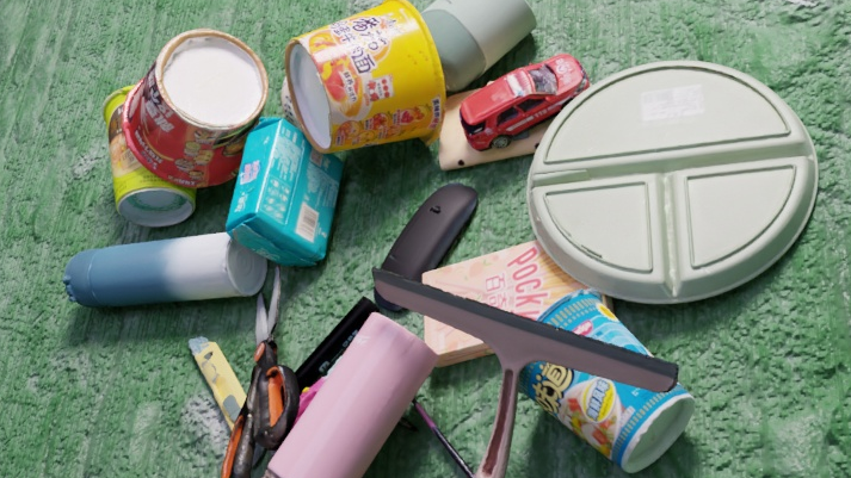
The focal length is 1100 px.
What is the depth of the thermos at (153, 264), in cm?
108.4
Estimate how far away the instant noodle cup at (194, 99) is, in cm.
107.8
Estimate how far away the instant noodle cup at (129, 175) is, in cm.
115.0
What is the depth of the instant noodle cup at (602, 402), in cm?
78.8
